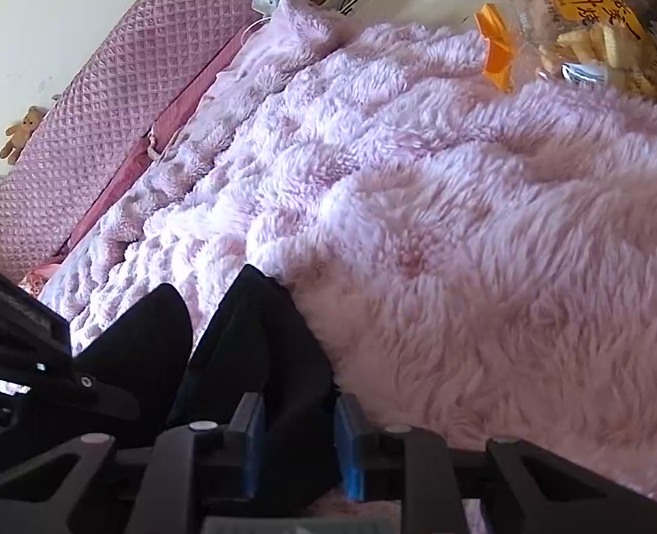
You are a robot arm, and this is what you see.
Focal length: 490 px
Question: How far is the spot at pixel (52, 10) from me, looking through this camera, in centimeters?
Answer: 189.2 centimeters

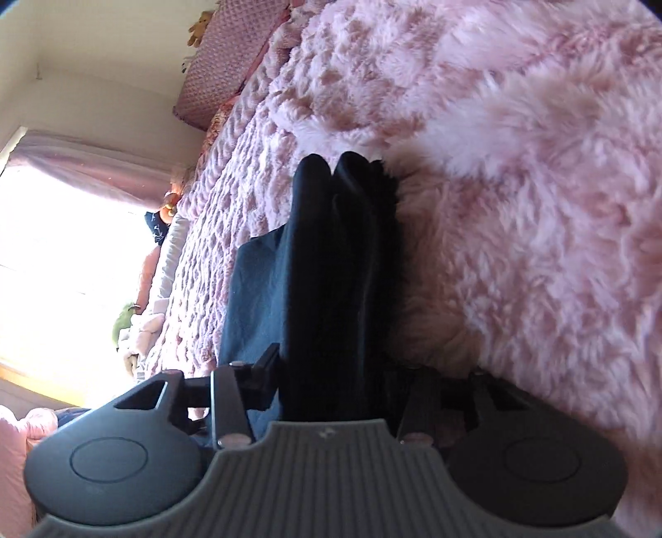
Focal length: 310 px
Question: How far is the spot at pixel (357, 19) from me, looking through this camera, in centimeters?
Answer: 28.2 centimeters

